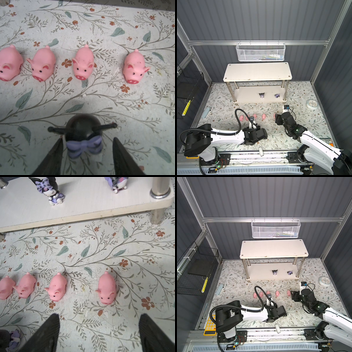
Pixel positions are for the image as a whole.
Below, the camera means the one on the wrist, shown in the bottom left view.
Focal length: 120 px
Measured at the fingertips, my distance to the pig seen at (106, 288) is 10 cm.
